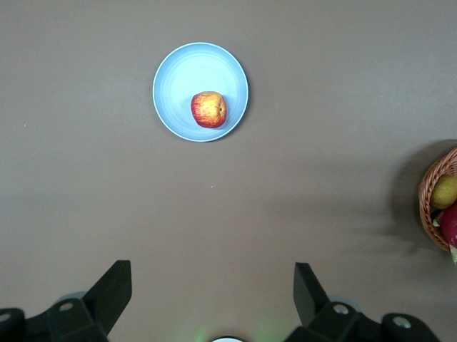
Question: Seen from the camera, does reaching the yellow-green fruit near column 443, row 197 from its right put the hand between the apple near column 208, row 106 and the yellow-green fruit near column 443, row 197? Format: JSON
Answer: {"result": "no"}

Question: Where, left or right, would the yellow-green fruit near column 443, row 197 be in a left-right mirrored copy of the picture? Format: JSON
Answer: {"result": "left"}

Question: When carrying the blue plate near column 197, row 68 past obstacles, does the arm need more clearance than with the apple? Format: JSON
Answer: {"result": "yes"}

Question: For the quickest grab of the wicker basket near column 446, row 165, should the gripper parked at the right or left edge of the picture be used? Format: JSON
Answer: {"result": "right"}

